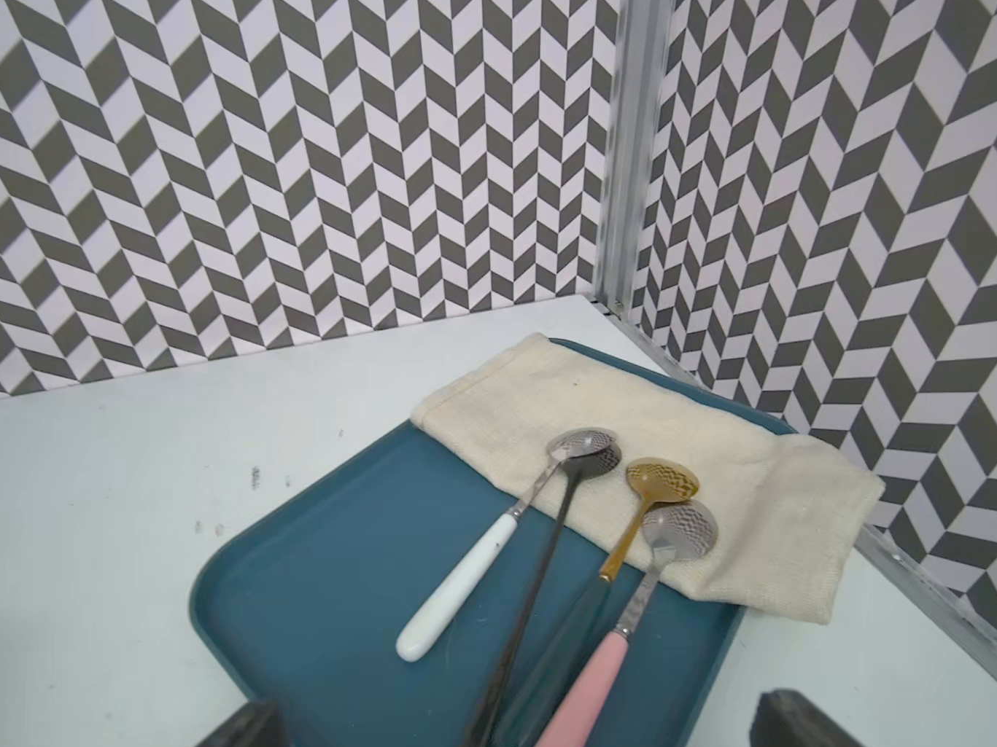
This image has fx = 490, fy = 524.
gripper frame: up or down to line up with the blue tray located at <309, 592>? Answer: For pointing at the blue tray located at <309, 592>, the required vertical shift in the gripper's frame is down.
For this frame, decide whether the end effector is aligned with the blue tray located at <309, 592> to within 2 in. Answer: Nope
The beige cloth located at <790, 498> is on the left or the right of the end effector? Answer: Right, no doubt.
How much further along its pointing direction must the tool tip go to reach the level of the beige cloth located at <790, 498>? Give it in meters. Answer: That'd be 0.152 m.
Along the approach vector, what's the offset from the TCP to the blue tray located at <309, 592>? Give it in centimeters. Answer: 12.4 cm.
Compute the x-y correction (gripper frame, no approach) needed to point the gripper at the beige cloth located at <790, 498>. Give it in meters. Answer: Go 0.160 m to the right and 0.058 m down.
